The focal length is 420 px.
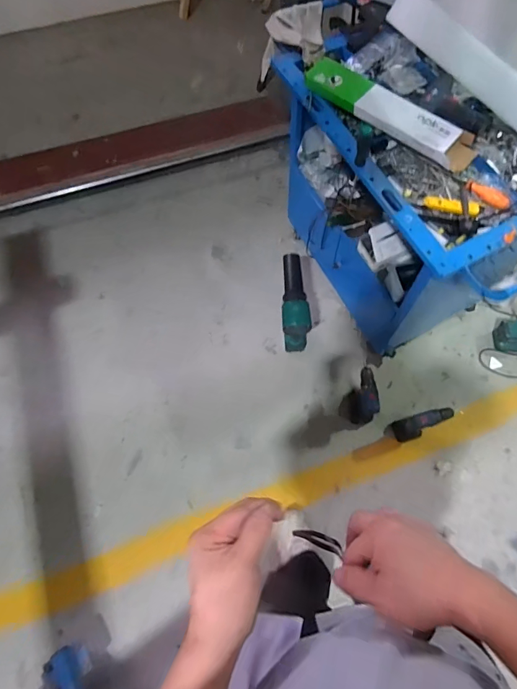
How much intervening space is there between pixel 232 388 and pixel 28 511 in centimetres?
76.3

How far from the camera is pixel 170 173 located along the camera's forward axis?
198.0 centimetres

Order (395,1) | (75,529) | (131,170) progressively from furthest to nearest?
(131,170) > (75,529) > (395,1)

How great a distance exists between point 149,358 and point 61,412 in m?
0.345

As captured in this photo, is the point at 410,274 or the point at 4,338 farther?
the point at 4,338

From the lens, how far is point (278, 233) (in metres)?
1.805

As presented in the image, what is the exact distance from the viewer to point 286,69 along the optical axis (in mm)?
1073

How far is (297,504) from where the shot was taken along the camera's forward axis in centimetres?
138.9

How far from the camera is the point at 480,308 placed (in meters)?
1.626

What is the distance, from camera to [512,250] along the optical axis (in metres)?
0.992

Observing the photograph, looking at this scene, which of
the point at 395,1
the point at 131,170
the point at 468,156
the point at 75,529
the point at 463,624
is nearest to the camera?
the point at 463,624

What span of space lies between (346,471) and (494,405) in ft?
2.041

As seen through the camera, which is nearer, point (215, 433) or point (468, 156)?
point (468, 156)

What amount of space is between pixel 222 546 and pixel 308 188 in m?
1.271

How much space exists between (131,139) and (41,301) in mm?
826

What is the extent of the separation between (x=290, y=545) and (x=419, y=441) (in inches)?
22.34

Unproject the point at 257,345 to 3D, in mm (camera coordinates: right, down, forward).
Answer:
(2, -4, 1639)

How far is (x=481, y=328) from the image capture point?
5.347 feet

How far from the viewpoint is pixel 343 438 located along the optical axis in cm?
148.5

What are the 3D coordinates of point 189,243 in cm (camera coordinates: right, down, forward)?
(-30.1, -45.4, 183.9)

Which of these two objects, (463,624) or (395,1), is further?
(395,1)

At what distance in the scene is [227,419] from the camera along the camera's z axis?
1.564m

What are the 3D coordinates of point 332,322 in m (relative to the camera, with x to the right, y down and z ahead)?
(0.300, -0.094, 1.643)
